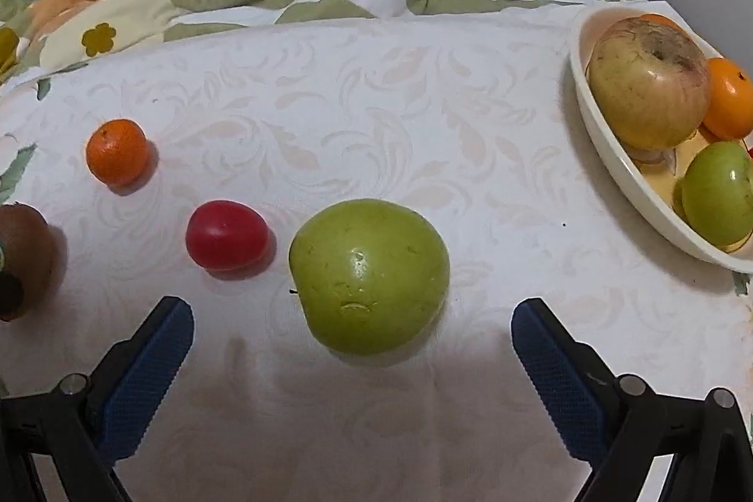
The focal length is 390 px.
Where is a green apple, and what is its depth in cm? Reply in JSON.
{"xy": [368, 265], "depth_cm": 11.3}
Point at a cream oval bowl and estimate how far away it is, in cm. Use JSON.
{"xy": [649, 200], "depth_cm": 13.0}
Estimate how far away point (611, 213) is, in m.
0.164
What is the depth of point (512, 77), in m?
0.208
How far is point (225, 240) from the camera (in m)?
0.146
